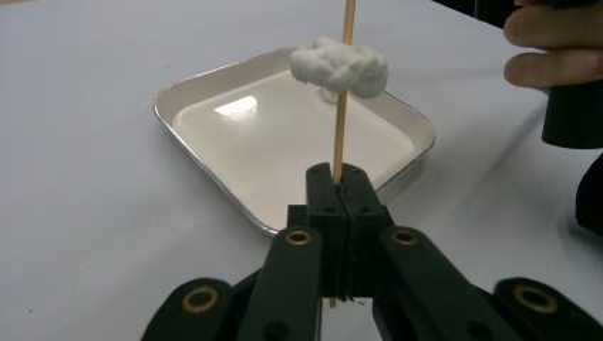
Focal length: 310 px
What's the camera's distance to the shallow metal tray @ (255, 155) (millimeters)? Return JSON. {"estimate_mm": 199}
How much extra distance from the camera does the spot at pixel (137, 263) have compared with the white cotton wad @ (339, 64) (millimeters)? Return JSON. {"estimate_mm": 51}
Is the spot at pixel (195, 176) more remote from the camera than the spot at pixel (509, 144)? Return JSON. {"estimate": false}
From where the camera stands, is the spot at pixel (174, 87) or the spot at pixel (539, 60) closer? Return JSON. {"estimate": "spot at pixel (539, 60)"}
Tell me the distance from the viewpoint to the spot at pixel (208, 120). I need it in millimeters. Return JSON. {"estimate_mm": 216}
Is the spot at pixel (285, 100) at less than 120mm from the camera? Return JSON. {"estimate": false}
